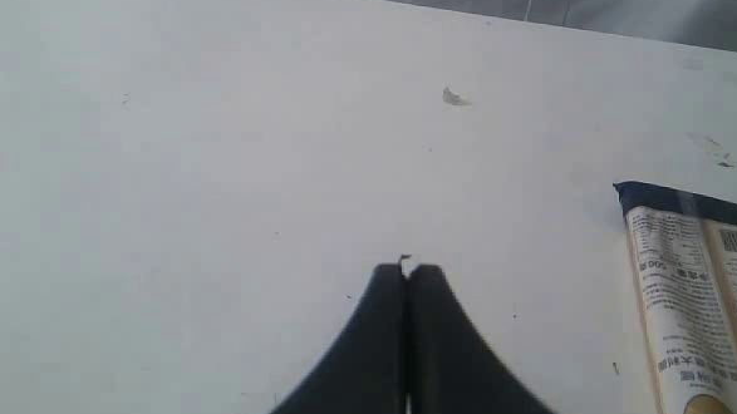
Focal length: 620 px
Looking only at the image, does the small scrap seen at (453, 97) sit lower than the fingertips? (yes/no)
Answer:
no
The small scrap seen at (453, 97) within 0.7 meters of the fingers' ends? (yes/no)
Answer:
yes
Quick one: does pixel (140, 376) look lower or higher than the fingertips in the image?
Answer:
lower
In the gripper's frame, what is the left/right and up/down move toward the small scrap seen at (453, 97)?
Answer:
right 0.045 meters / down 0.078 meters
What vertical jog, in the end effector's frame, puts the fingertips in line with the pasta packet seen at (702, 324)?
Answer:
down 0.123 meters
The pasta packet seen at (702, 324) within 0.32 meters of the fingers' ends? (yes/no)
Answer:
yes
